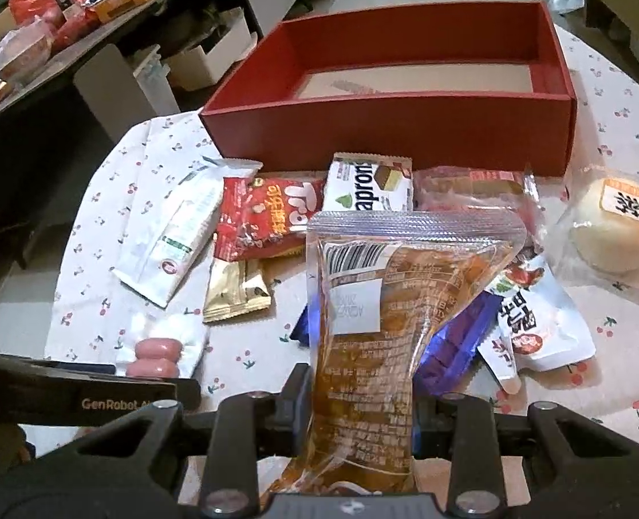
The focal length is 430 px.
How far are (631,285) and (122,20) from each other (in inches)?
30.83

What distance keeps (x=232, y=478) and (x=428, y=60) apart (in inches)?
17.39

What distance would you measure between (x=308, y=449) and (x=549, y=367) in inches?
5.10

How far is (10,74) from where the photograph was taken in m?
0.524

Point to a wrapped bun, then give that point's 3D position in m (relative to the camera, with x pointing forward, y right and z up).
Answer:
[623, 228], at (0.185, 0.160, 0.018)

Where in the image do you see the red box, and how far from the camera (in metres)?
[394,131], 0.288 metres

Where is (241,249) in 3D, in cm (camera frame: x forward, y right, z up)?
(27.2, -5.0, 0.7)

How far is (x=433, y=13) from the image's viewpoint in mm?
362

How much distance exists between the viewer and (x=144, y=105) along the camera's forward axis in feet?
2.090

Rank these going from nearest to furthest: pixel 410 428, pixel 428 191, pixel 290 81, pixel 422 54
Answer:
pixel 410 428 < pixel 428 191 < pixel 422 54 < pixel 290 81

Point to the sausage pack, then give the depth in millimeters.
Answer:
(156, 357), 253 millimeters

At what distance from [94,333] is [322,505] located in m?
0.315

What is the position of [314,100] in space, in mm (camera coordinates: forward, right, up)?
(287, -5, 112)

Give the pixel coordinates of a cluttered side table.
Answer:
[79,5]

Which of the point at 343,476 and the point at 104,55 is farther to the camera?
the point at 104,55

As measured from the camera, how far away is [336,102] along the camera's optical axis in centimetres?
28.1

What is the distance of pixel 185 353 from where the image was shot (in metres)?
0.262

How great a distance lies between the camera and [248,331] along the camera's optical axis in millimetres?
268

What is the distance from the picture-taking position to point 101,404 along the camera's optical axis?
0.143 meters

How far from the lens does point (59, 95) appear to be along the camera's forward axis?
51.1 cm
